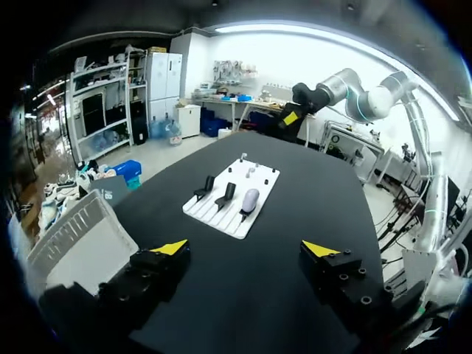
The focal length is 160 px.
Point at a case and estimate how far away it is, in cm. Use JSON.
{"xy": [251, 200], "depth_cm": 31.2}
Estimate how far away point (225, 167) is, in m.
0.52
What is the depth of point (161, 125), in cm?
251.1
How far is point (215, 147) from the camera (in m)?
0.65
